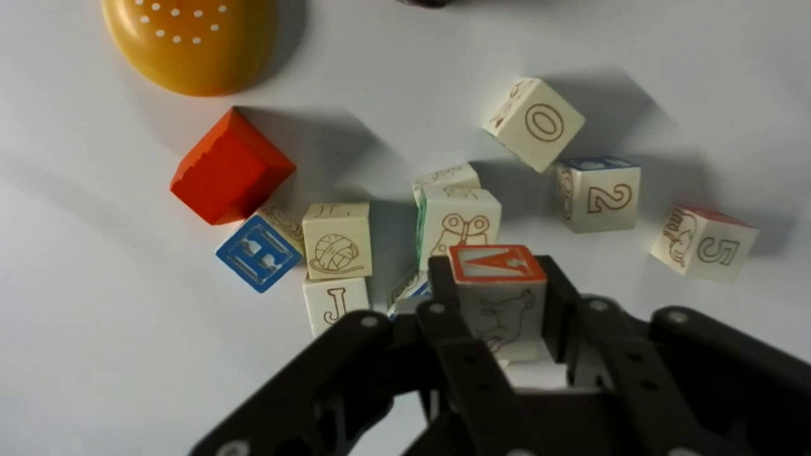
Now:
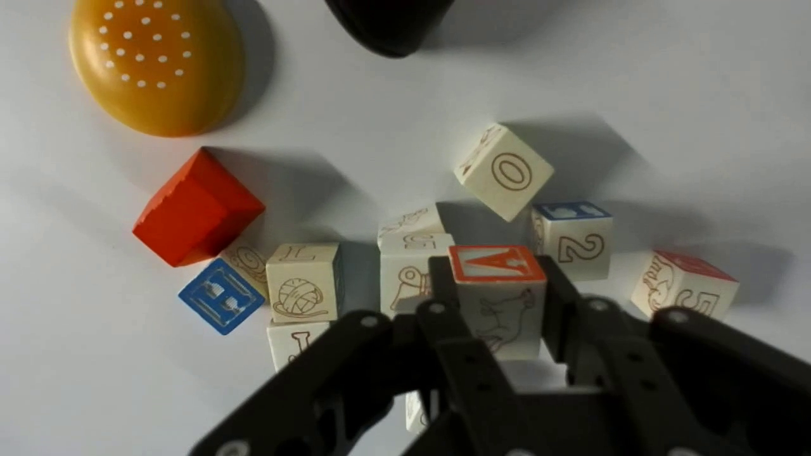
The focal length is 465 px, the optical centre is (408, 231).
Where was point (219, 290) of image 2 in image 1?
[256, 247]
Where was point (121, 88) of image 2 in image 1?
[154, 45]
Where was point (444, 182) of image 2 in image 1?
[473, 139]
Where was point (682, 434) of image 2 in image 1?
on the gripper
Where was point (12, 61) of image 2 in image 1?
[40, 19]
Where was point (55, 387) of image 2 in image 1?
[87, 354]
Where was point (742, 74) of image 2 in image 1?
[764, 25]
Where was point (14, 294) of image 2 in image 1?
[44, 260]
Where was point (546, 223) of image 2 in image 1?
[575, 174]
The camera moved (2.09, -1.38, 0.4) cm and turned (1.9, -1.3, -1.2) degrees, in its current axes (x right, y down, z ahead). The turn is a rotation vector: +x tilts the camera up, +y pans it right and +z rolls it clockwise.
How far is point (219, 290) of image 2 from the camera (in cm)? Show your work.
Same point in image 1: (256, 247)
Lens distortion: small
Corrected for the turn = (256, 247) rotated by (-1.9, 1.3, 1.2) degrees = (267, 259)
Shift in x = 267 - 219 = 48 px
Pixels from centre = 267 - 408 = -141 px
Depth = (focal length × move right - pixels from centre × move ahead) / shift = (465 × 2.09 - (-141) × 0.4) / 48 = (971.85 - (-56.4)) / 48 = 1028.25 / 48 = 21.4 cm
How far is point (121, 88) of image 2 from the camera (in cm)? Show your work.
Same point in image 1: (154, 45)
Lens distortion: small
Corrected for the turn = (154, 45) rotated by (-1.9, 1.3, 1.2) degrees = (174, 60)
Shift in x = 174 - 121 = 53 px
Pixels from centre = 174 - 408 = -234 px
Depth = (focal length × move right - pixels from centre × move ahead) / shift = (465 × 2.09 - (-234) × 0.4) / 53 = (971.85 - (-93.6)) / 53 = 1065.45 / 53 = 20.1 cm
